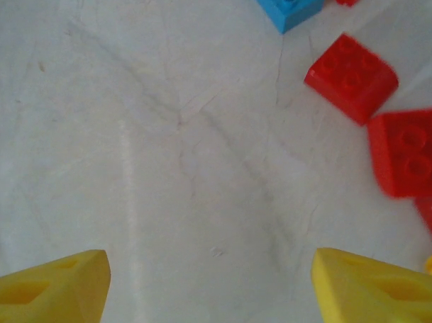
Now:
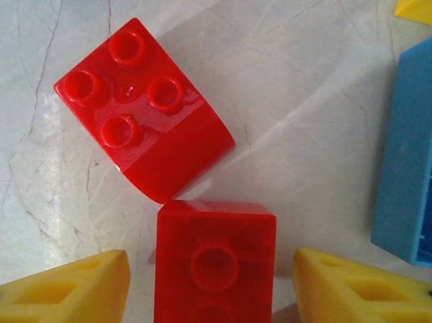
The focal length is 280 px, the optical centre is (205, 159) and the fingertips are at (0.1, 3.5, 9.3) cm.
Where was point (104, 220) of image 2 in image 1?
[326, 141]
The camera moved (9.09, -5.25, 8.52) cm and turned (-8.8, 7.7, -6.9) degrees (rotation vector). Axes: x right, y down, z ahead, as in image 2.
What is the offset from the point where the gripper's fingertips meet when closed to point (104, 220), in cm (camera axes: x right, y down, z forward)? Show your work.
Same point in image 1: (326, 141)
Lens distortion: small
With the camera's turn undone = (326, 141) rotated by (8.8, -7.7, 6.9) degrees = (289, 111)
Shift in x = 289 - 104 = 185 px
Pixels from centre = 289 - 205 = 84 px
Depth = (focal length * move right - pixels from centre * move ahead) / shift = (280 * 9.09 - 84 * 8.52) / 185 = (2545.2 - 715.68) / 185 = 1829.52 / 185 = 9.9 cm
Right of the camera = (x - centre x) * depth / focal length = (104 - 205) * 9.9 / 280 = -3.6 cm
Down from the camera = (y - centre y) * depth / focal length = (220 - 159) * 9.9 / 280 = 2.2 cm
Offset = (right, down, depth) - fingertips = (-3.6, 2.2, 9.9) - (0.1, 3.5, 9.3) = (-3.7, -1.3, 0.6) cm
Between the fingers? maybe
